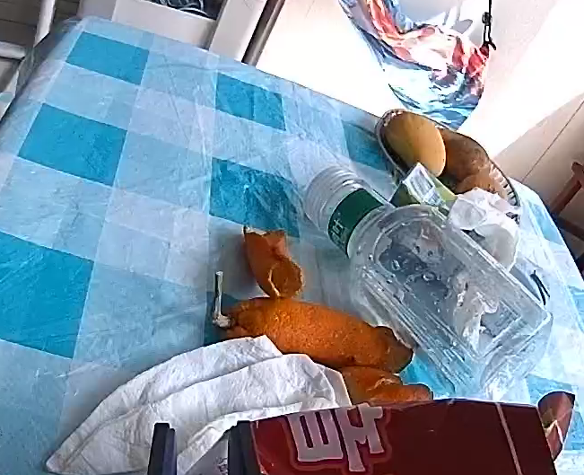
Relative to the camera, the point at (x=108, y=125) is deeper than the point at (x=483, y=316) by 8.2 cm.
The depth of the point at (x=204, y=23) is 107.7 cm.
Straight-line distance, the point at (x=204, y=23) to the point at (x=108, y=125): 83.9 cm.
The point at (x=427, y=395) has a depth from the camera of 25.0 cm.
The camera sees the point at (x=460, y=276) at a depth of 25.8 cm.
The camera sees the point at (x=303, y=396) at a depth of 23.8 cm.
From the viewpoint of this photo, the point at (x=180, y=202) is 30.5 cm away.
